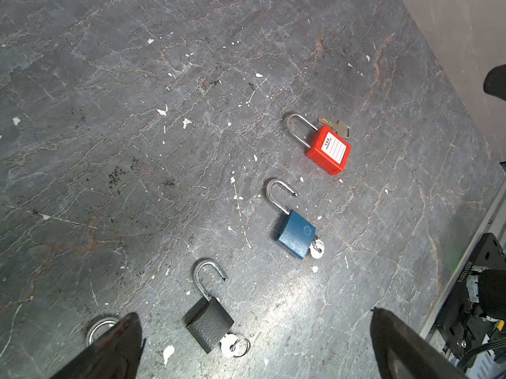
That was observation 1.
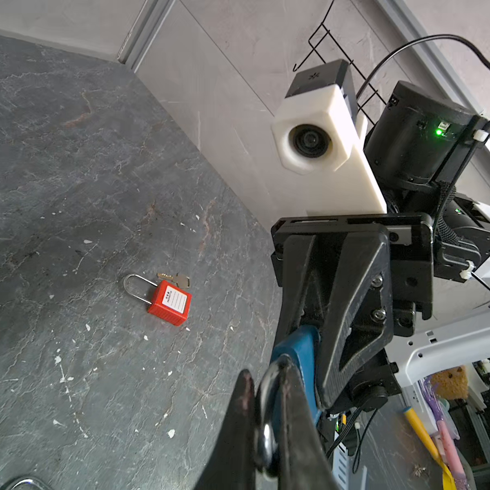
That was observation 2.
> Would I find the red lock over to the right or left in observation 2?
left
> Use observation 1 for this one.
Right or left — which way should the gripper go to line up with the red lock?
right
